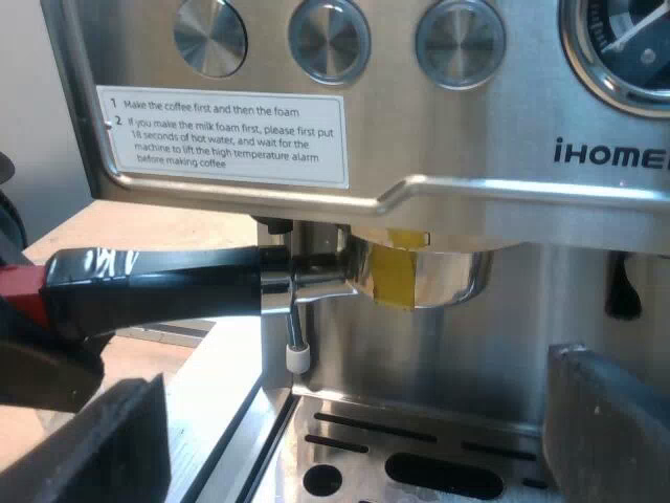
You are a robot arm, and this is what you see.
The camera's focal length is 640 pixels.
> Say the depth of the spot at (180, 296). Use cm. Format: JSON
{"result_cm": 22}
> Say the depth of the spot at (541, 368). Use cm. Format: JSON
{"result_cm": 31}
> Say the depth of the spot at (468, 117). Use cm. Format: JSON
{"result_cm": 15}
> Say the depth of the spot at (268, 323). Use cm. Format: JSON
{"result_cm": 36}
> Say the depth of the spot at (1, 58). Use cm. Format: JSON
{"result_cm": 106}
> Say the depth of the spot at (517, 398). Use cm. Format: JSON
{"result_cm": 33}
